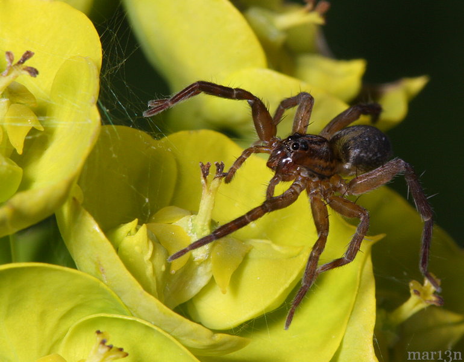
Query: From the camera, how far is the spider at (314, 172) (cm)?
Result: 5.0 centimetres.
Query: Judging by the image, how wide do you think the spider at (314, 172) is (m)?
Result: 0.013 metres.
